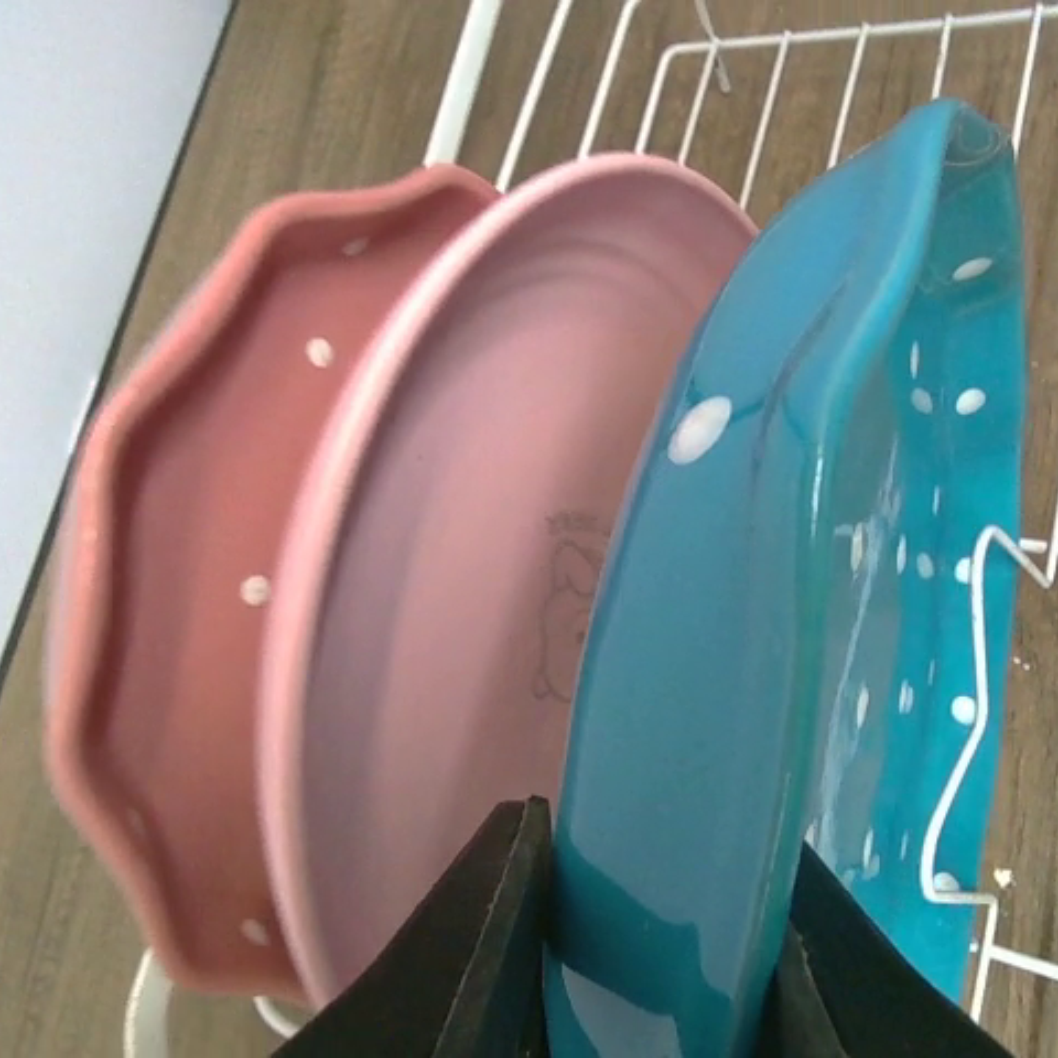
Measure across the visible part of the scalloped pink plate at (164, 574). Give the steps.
True span ≈ 13.2 cm
Opposite edges: (141, 928), (318, 193)
Span in the image = √((318 - 141)² + (928 - 193)²) = 756 px
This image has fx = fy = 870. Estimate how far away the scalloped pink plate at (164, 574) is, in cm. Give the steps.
Distance = focal length · true span / span in the image = 870 · 13.2 / 756 = 15.2 cm
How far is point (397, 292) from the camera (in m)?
0.18
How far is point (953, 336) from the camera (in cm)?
17.7
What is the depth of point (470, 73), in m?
0.27
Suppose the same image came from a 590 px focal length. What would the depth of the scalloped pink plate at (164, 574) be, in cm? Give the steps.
Distance = focal length · true span / span in the image = 590 · 13.2 / 756 = 10.3 cm
